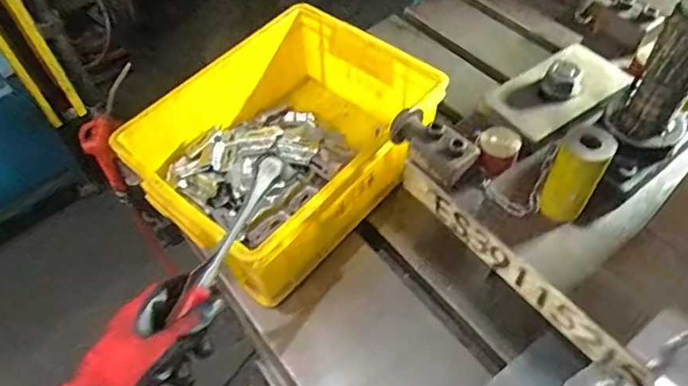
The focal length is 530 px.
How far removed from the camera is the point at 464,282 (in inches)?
25.36

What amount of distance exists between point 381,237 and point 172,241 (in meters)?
0.351

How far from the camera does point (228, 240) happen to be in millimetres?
446

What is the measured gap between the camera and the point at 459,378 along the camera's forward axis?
571 mm

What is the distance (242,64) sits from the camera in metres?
0.718

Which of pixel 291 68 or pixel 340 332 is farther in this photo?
pixel 291 68

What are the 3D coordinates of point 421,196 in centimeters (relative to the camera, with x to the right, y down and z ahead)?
(8.3, 0.4, 57.8)

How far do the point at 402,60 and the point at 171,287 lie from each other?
404 mm

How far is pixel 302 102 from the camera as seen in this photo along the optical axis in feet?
2.660

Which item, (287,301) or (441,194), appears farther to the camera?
(287,301)

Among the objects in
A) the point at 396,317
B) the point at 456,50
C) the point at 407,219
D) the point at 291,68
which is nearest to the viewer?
the point at 396,317

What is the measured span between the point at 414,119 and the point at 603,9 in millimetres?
310

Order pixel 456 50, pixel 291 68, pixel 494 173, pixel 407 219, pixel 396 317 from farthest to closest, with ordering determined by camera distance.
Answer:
pixel 456 50 → pixel 291 68 → pixel 407 219 → pixel 396 317 → pixel 494 173

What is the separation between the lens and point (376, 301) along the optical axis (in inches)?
24.59

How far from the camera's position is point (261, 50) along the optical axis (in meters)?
0.730

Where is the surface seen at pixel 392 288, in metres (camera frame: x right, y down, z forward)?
(0.057, 0.112, 0.632)

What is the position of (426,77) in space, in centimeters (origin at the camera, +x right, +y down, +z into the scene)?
(10.3, -14.5, 66.9)

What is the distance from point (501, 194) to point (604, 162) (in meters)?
0.111

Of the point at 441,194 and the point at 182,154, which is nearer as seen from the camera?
the point at 441,194

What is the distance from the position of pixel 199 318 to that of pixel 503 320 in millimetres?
355

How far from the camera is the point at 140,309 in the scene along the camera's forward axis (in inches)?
16.66

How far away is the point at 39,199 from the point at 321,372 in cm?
167.0

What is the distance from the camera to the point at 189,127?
694 mm
